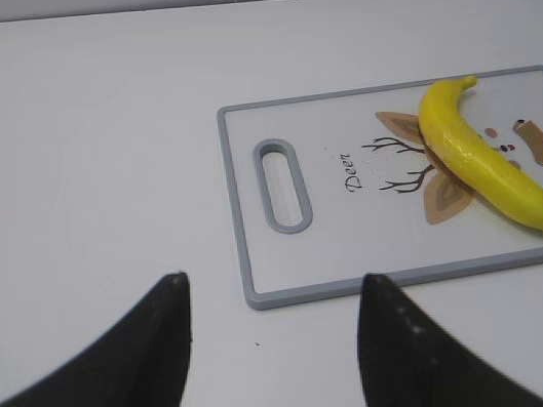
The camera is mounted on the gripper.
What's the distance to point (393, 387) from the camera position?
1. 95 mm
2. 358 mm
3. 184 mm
1
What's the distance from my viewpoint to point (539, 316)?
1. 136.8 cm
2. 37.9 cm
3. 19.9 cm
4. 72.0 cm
2
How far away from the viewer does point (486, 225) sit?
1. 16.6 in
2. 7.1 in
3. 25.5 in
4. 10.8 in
1
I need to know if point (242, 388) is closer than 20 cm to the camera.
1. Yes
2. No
2
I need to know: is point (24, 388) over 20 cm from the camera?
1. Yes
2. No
1
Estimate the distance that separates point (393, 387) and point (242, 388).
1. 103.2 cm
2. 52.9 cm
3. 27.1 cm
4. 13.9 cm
3
